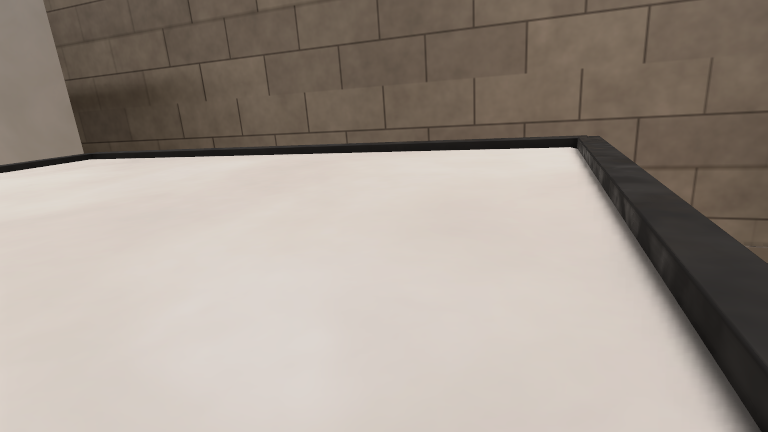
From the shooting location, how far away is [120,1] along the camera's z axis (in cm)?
297.8

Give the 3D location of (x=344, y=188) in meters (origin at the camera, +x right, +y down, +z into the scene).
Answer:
(-0.047, -0.033, 0.488)

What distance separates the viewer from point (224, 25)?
273.9 centimetres

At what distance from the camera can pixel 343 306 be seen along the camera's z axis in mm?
203

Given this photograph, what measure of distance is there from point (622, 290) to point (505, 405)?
0.106 metres

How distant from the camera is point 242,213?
403 millimetres

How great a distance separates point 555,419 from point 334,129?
2.651 meters

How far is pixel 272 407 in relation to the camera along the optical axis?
0.451 feet

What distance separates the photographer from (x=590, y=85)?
2104 millimetres

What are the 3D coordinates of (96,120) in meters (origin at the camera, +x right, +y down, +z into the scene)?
(-2.400, -0.797, 3.397)

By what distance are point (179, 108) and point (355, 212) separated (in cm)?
318.7

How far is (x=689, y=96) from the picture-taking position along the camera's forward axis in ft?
6.477

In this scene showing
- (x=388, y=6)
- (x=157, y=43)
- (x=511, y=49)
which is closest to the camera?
(x=511, y=49)

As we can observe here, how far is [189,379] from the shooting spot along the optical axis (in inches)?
6.10

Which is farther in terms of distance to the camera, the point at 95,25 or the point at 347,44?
the point at 95,25

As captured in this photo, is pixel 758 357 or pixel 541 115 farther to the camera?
pixel 541 115

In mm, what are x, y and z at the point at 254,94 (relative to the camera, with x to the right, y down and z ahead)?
(-893, -838, 2806)

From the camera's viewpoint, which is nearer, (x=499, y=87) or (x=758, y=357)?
(x=758, y=357)

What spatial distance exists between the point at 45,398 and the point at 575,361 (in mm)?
196

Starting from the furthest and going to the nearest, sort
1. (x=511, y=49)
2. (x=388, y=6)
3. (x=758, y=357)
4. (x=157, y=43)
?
(x=157, y=43)
(x=388, y=6)
(x=511, y=49)
(x=758, y=357)

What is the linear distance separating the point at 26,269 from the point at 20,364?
154 mm

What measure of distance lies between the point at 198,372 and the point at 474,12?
2410 mm

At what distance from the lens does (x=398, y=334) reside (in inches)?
6.89
